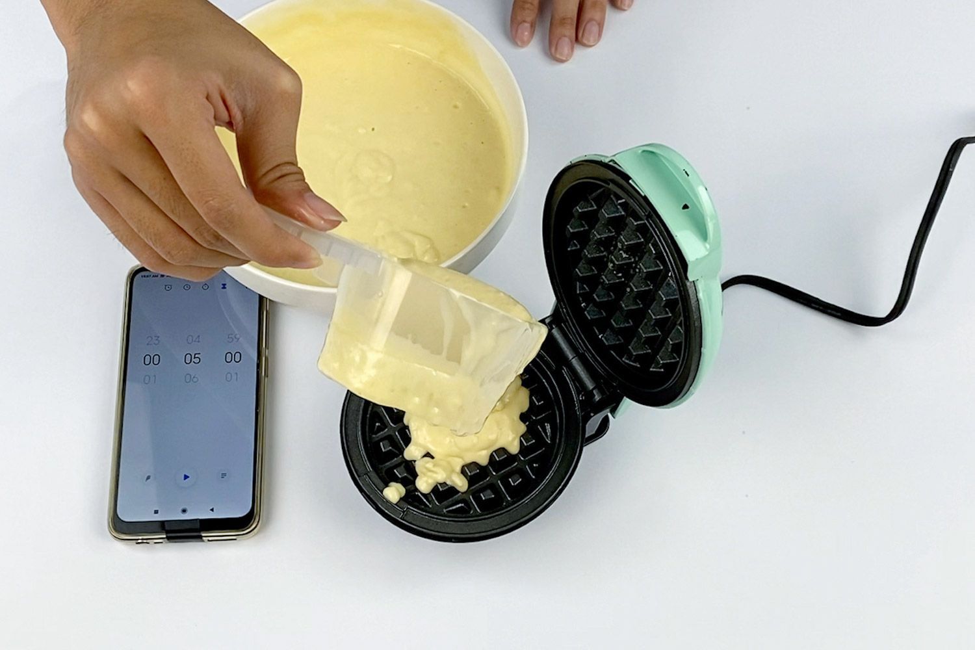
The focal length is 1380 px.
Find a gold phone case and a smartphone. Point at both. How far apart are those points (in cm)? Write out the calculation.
Gold phone case: at (259, 437), depth ≈ 74.7 cm
Smartphone: at (188, 411), depth ≈ 75.3 cm
Difference in the image plane ≈ 4.1 cm
Depth difference = 75.3 − 74.7 = 0.6 cm
Straight-line distance = √(difference in the image plane² + depth difference²) = √(4.1² + 0.6²) = 4.1 cm
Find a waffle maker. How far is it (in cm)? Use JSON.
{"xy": [587, 349], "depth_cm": 71.7}
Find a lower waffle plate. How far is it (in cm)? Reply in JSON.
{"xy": [489, 482], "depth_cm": 73.1}
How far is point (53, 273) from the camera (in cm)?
79.2
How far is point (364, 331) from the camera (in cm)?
64.8
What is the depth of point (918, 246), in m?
0.779
